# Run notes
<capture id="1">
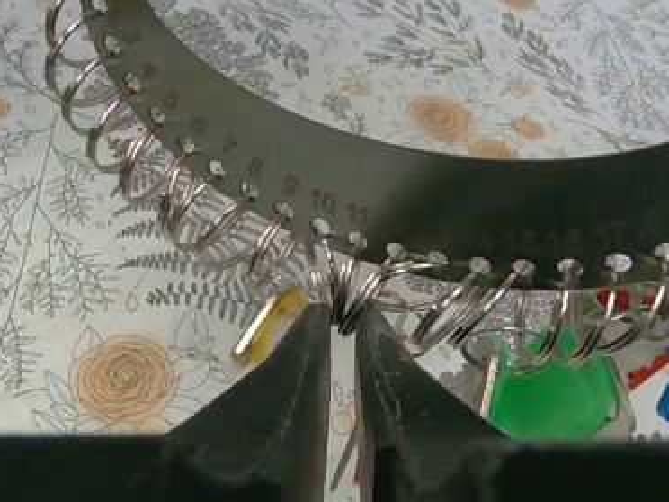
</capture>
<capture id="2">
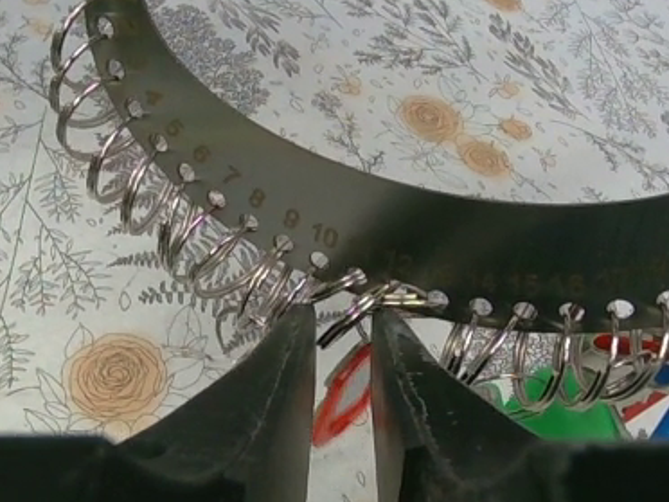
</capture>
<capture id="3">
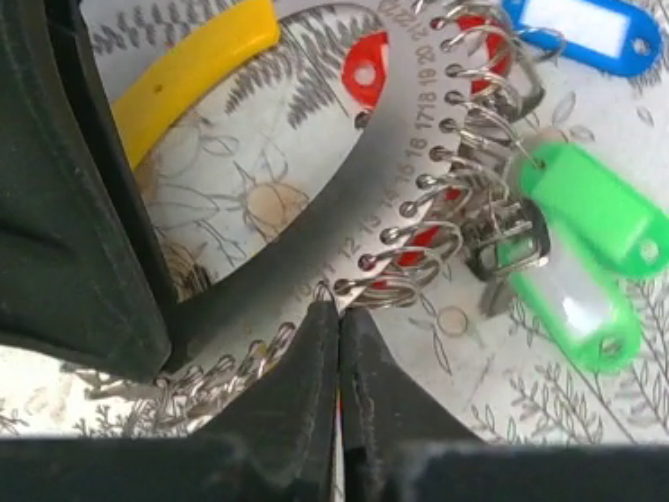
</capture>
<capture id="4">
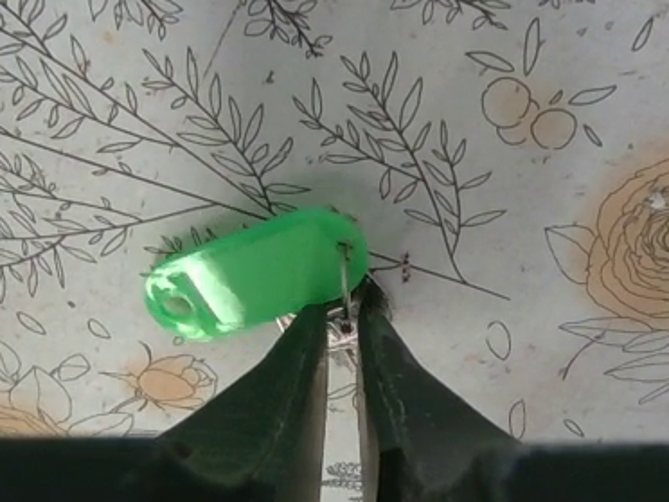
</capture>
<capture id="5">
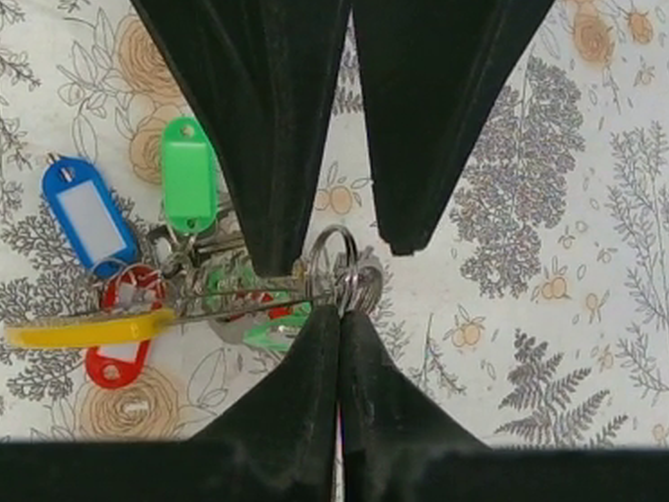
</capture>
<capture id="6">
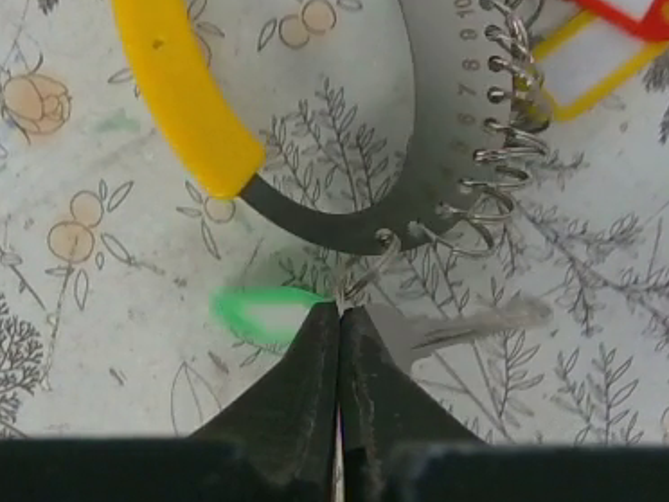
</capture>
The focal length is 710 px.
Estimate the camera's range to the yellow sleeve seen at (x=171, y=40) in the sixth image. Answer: That's 169 millimeters.
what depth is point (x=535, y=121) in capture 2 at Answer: Its depth is about 440 millimeters.
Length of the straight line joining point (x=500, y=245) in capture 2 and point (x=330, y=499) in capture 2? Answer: About 166 millimeters.
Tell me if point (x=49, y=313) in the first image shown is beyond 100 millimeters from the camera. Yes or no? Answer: Yes.
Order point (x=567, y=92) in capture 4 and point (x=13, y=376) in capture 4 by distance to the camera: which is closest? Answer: That would be point (x=567, y=92) in capture 4.
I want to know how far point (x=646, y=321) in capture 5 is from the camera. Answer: About 394 millimeters from the camera.
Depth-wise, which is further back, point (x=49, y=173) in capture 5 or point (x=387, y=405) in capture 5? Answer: Point (x=49, y=173) in capture 5.
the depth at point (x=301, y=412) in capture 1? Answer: About 91 millimeters from the camera.
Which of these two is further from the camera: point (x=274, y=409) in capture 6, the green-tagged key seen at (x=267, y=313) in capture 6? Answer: The green-tagged key seen at (x=267, y=313) in capture 6, I'd say.
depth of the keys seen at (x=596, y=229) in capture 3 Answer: Close to 178 millimeters.
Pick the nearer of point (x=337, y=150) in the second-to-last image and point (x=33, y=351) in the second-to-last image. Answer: It's point (x=33, y=351) in the second-to-last image.
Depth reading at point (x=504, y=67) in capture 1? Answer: Close to 460 millimeters.
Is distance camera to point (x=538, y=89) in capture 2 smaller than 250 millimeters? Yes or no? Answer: No.
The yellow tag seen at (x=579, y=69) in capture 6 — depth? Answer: Estimated at 190 millimeters.
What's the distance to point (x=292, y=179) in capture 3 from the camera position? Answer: Maybe 200 millimeters.
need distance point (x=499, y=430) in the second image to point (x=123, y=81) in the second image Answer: It's about 116 millimeters.
